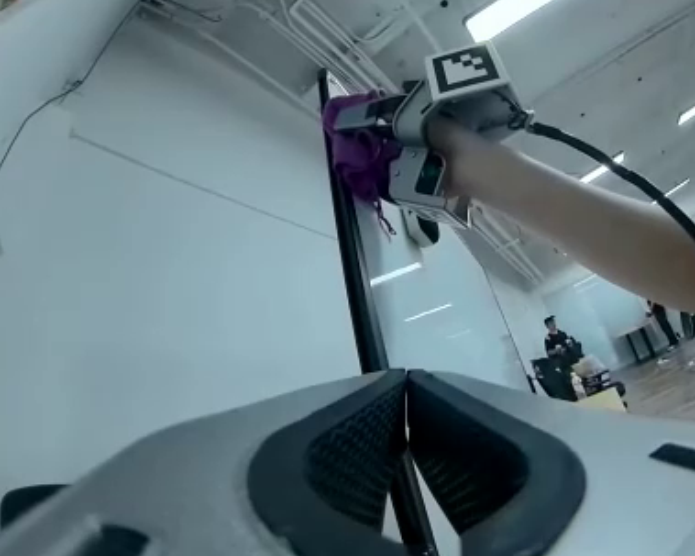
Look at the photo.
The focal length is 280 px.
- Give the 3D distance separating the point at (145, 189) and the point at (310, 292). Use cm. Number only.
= 82.1
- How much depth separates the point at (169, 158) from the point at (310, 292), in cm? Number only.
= 34.7
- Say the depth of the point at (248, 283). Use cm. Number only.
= 113.7
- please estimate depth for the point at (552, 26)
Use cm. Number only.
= 132.7
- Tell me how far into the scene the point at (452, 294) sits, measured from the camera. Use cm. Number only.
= 49.9
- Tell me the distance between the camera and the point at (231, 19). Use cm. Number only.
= 116.8
